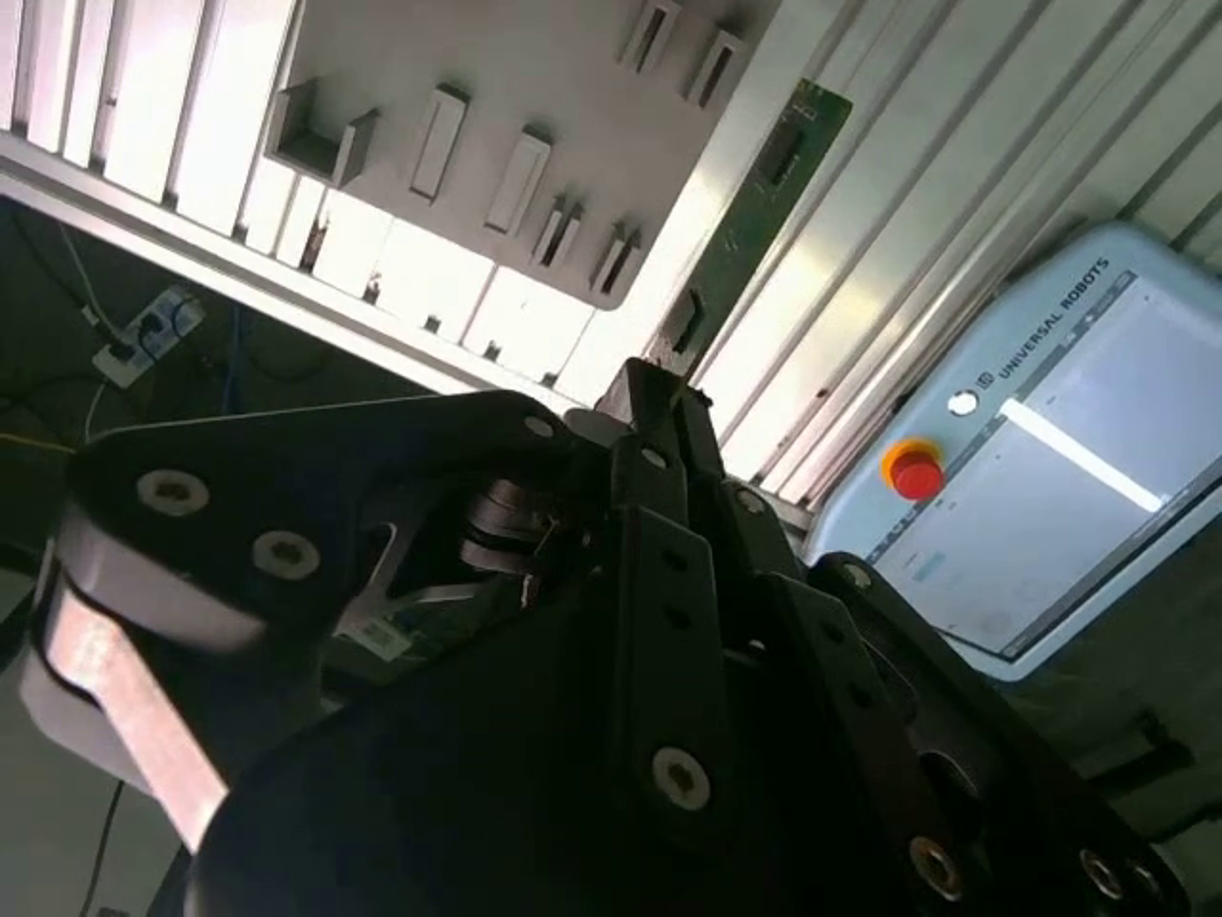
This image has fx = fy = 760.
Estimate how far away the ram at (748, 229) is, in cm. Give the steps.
Actual size: about 1.3 cm
Edges: (724, 215), (772, 243)
Size in the image = sqrt((772 - 724)^2 + (243 - 215)^2) = 56 px
Distance from the camera = focal length * actual size / size in the image = 760 * 1.3 / 56 = 17.6 cm
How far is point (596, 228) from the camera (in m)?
0.421
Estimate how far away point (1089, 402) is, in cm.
45.0
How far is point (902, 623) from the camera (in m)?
0.116
